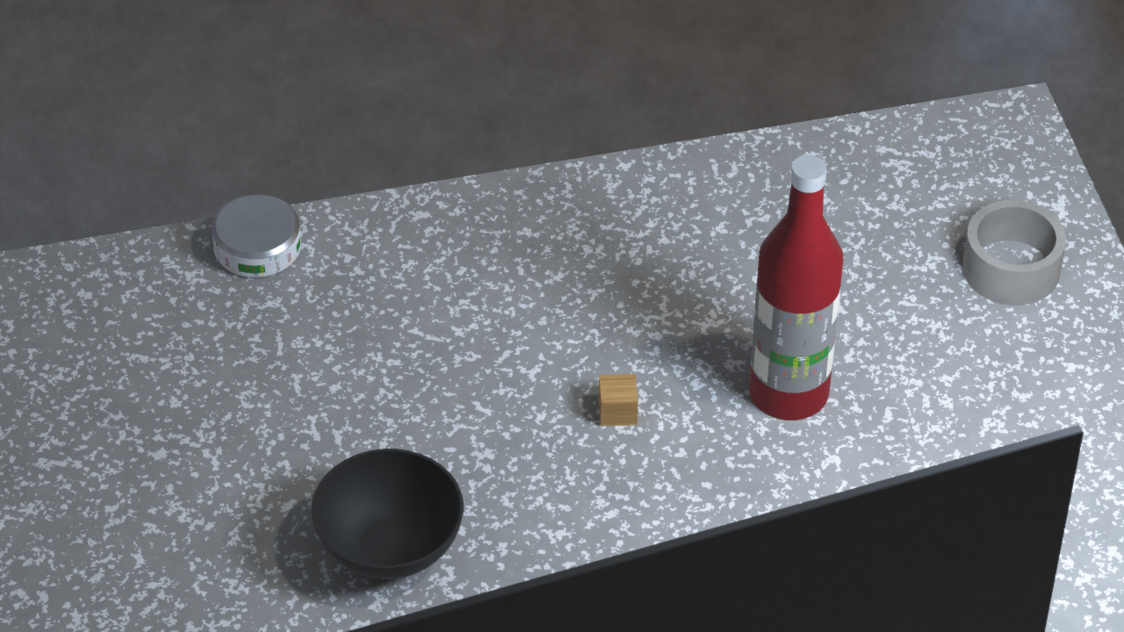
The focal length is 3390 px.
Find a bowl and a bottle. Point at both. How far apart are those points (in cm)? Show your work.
Bowl: at (387, 513), depth ~ 308.0 cm
Bottle: at (796, 303), depth ~ 304.0 cm
Offset in the image plane ~ 41.6 cm
Depth offset = 308.0 - 304.0 = 4.0 cm
Straight-line distance = sqrt(offset in the image plane**2 + depth offset**2) = sqrt(41.6**2 + 4.0**2) = 41.8 cm
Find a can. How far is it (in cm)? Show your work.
Location: (256, 236)
Opposite edges: (212, 236), (299, 236)
Span in the image = 299 - 212 = 87 px
Real span ~ 8.4 cm
Distance from the camera = focal length * real span / span in the image = 3390 * 8.4 / 87 = 327.3 cm
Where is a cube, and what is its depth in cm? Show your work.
Location: (618, 399)
Opposite edges: (618, 374), (618, 425)
Span in the image = 425 - 374 = 51 px
Real span ~ 4.7 cm
Distance from the camera = focal length * real span / span in the image = 3390 * 4.7 / 51 = 312.4 cm
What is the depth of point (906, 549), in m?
2.585
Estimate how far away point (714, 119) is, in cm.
450.5
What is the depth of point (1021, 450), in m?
2.542
